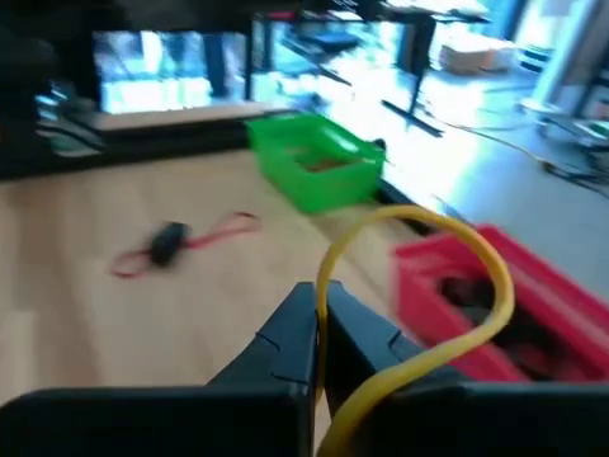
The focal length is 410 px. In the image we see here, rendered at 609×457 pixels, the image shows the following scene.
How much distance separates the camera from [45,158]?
1.493 feet

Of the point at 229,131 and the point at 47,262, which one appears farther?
the point at 229,131

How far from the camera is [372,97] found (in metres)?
3.536

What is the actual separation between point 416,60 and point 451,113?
56.8cm

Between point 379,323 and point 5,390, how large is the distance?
0.921 ft

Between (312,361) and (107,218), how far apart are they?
15.80 inches

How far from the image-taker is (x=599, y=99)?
3.238 metres

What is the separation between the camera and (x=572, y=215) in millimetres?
2235

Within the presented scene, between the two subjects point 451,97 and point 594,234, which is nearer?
point 594,234

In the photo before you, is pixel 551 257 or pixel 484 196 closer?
pixel 551 257

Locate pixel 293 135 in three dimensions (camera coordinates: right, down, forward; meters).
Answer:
(-0.015, -0.124, 0.550)

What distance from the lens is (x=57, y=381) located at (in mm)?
260

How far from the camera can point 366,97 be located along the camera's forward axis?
11.612 feet

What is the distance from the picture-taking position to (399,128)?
304.4 cm

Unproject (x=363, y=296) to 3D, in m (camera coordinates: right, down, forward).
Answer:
(0.050, 0.058, 0.359)

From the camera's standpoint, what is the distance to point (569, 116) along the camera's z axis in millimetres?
3214

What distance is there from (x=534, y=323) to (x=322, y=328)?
0.998 ft
